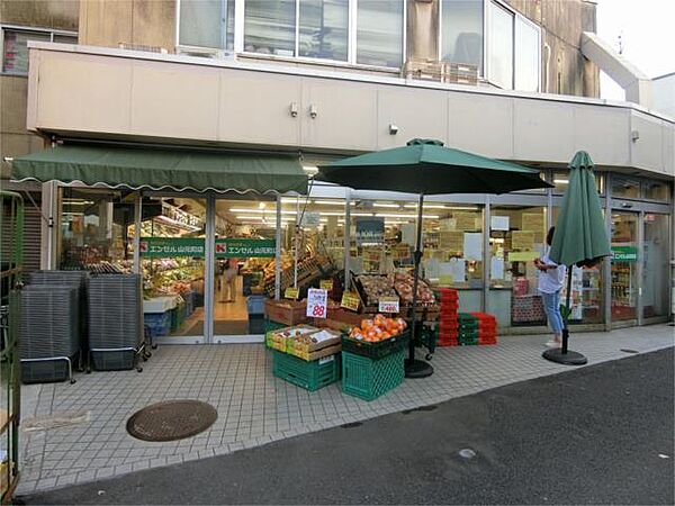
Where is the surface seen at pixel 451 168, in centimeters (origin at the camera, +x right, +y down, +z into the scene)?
(135, -100, 484)

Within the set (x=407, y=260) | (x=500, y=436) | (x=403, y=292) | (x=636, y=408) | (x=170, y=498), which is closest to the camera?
(x=170, y=498)

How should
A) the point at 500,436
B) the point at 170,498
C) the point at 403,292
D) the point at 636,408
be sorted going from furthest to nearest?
the point at 403,292
the point at 636,408
the point at 500,436
the point at 170,498

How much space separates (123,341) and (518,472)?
15.9 feet

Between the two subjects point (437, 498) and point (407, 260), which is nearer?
point (437, 498)

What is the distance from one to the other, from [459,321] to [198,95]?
570 cm

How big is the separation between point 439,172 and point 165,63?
4577mm

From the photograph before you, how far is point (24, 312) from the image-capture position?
4.92 meters

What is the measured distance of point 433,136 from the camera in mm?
7297

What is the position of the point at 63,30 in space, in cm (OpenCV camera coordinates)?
(-539, -437, 806)

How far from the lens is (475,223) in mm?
7953

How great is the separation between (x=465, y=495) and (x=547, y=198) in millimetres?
6790

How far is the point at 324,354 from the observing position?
16.1 feet

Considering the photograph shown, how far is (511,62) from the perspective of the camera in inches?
371

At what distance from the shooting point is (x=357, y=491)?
9.75 ft

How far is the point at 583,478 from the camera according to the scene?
10.4 ft

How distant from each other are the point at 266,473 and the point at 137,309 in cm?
332

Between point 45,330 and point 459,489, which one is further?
point 45,330

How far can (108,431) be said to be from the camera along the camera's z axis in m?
3.88

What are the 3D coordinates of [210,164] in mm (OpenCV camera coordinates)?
(-1902, -1327, 6156)

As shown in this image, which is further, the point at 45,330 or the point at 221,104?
the point at 221,104

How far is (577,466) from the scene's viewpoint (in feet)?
11.0

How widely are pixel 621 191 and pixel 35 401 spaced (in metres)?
10.7
